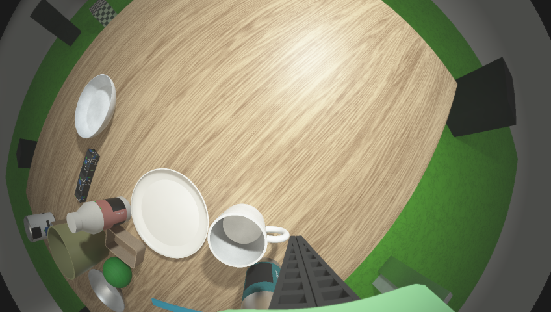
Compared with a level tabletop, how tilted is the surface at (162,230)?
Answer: 0°
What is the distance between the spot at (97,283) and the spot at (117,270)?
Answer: 171 millimetres
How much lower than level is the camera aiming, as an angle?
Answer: 85°
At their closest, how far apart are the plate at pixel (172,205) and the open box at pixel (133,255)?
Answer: 16 millimetres
